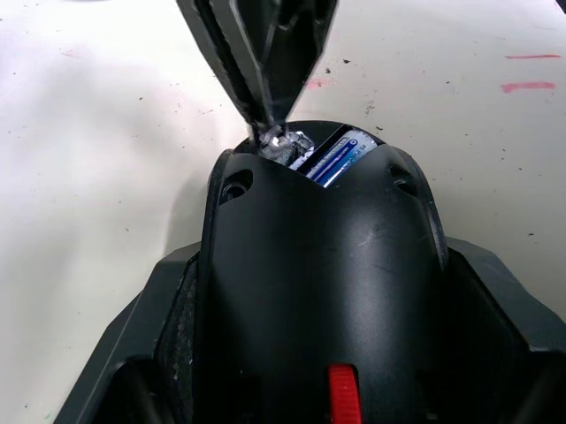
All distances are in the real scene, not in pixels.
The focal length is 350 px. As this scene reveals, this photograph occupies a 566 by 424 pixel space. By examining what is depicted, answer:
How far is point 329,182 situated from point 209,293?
4.0cm

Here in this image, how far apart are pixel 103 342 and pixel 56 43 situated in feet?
0.56

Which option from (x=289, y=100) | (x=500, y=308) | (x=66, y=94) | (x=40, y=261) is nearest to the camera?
(x=500, y=308)

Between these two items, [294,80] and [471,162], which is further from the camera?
[471,162]

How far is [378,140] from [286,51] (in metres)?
0.05

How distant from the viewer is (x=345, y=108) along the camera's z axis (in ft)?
0.45

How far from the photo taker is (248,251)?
7.6cm

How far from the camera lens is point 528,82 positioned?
142mm

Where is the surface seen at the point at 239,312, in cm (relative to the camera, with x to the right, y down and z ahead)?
(-0.9, 2.0, 7.0)

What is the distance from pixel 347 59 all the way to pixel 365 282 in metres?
0.12

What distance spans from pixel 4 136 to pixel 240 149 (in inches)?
4.15

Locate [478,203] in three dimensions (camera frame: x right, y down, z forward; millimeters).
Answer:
(63, -3, 111)

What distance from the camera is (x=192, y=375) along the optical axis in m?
0.07

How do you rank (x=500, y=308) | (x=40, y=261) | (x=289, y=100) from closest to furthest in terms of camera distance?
(x=500, y=308), (x=289, y=100), (x=40, y=261)

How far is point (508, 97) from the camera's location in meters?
0.14

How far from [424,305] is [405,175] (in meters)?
0.04

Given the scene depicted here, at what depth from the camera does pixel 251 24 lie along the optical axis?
6.0 cm

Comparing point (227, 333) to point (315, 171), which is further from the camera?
point (315, 171)

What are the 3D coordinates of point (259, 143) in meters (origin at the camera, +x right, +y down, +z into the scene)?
(-0.007, -0.019, 0.097)

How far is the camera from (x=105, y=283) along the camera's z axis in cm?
10.1

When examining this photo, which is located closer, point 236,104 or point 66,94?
point 236,104

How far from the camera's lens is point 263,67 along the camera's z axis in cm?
6.7

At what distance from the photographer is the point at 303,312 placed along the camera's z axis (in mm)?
71
